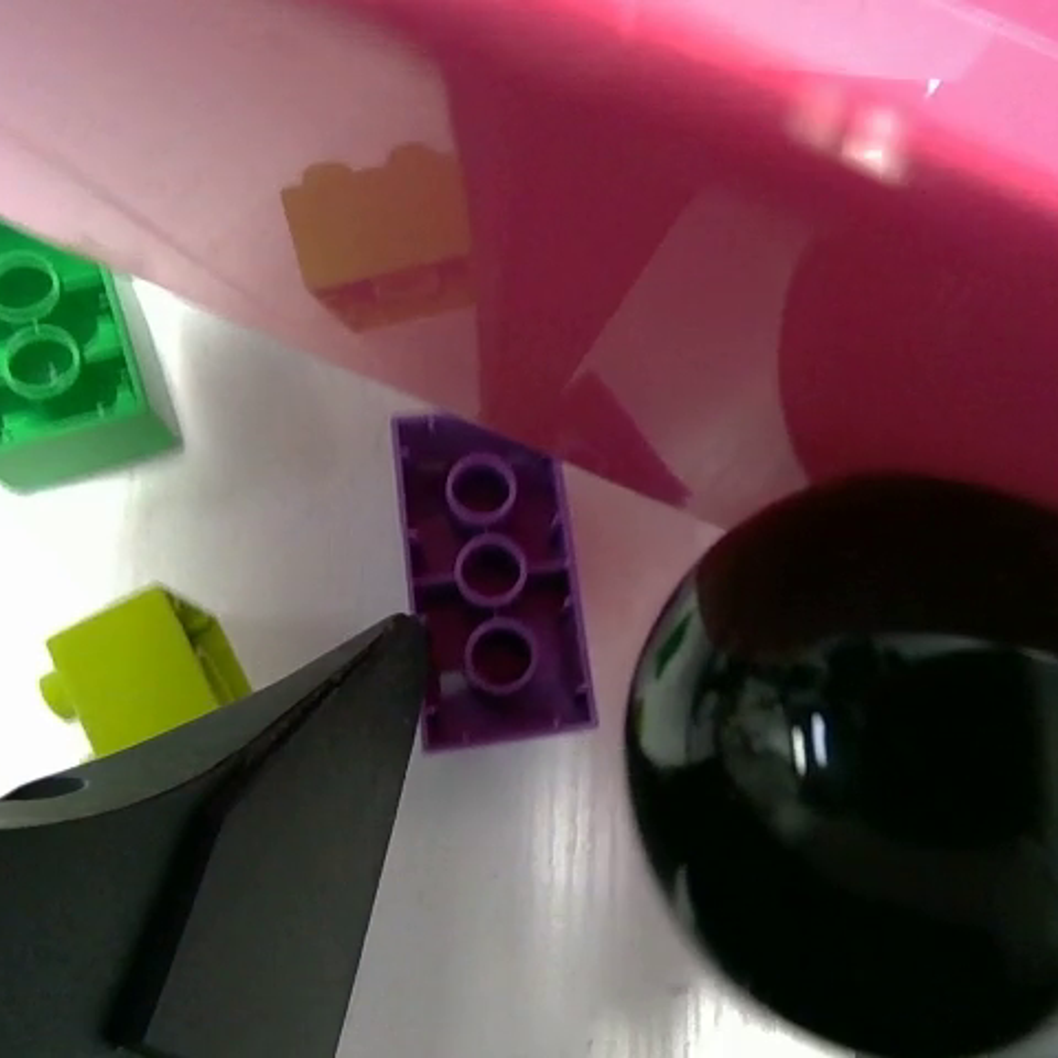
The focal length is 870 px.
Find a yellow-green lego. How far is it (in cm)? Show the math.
Pixel: (146, 666)
Opposite edges: (51, 709), (221, 630)
Apparent size = √((221 - 51)² + (709 - 630)²) = 187 px
True size ≈ 3.2 cm
Distance = focal length · true size / apparent size = 870 · 3.2 / 187 = 14.9 cm
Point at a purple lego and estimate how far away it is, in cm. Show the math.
Pixel: (494, 594)
Opposite edges: (412, 584), (575, 568)
Apparent size = √((575 - 412)² + (584 - 568)²) = 164 px
True size ≈ 3.0 cm
Distance = focal length · true size / apparent size = 870 · 3.0 / 164 = 15.9 cm
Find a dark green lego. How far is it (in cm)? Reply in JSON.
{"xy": [54, 395], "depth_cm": 15.5}
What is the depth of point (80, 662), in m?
0.14
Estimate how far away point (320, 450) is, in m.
0.18
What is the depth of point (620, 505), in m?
0.19
